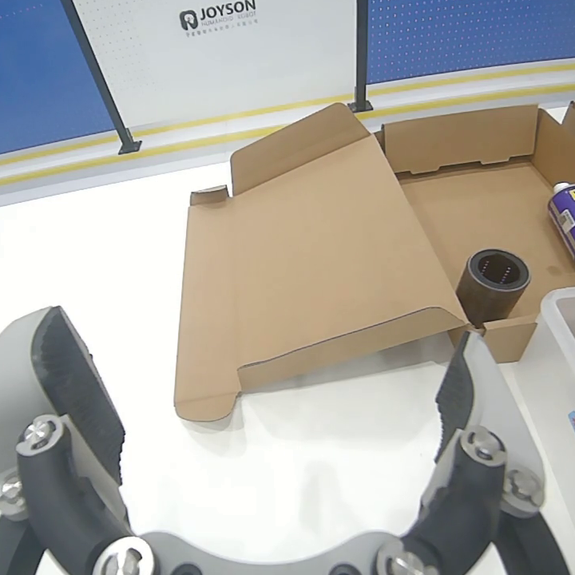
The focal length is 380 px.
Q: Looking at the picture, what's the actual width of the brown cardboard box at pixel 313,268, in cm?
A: 26.7 cm
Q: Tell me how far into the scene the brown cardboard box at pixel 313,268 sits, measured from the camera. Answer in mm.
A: 399 mm
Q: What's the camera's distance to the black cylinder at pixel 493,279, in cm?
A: 33.9 cm
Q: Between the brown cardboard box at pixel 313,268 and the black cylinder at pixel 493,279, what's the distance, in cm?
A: 16.7 cm
